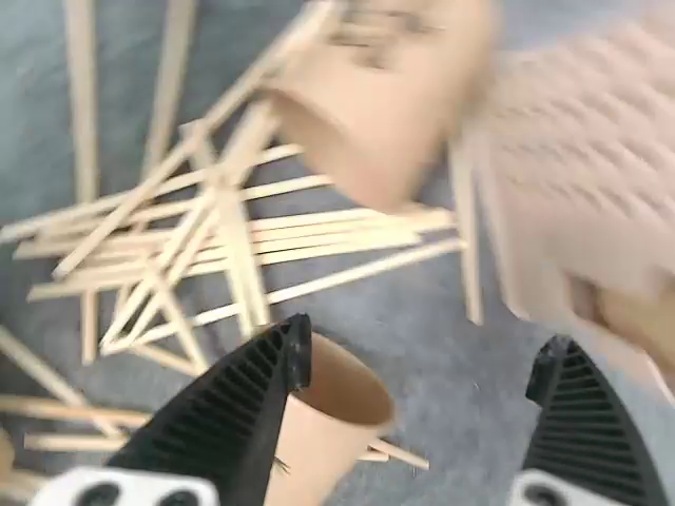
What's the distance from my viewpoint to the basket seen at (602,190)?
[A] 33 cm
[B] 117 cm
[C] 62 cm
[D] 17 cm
[D] 17 cm
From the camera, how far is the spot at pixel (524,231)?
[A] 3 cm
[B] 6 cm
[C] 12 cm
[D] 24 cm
[D] 24 cm
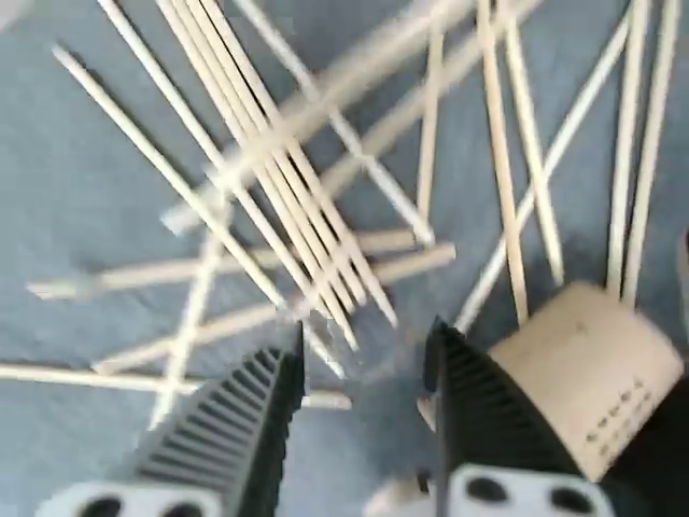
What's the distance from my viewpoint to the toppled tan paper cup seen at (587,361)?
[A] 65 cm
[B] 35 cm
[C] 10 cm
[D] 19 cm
[D] 19 cm
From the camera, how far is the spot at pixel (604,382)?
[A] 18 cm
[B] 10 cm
[A] 18 cm
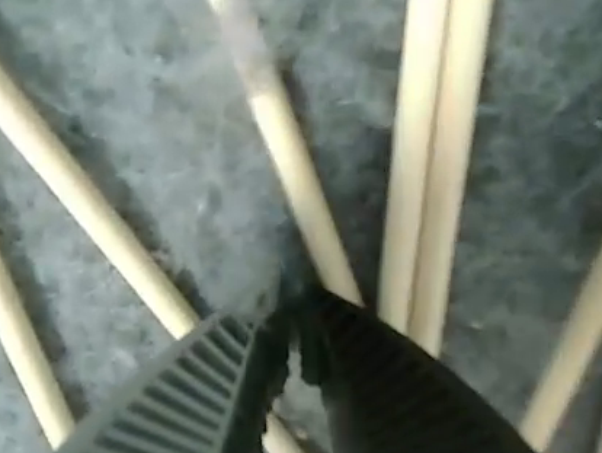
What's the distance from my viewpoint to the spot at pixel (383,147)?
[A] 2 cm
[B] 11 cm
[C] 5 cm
[B] 11 cm
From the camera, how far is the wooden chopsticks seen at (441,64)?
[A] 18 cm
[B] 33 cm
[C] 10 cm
[C] 10 cm
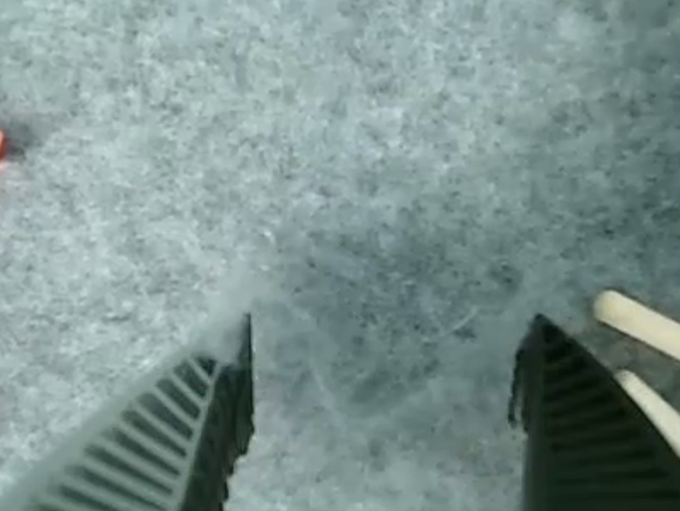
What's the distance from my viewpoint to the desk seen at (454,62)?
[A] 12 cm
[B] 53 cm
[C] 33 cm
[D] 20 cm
[A] 12 cm
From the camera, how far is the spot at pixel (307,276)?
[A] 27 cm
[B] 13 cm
[B] 13 cm
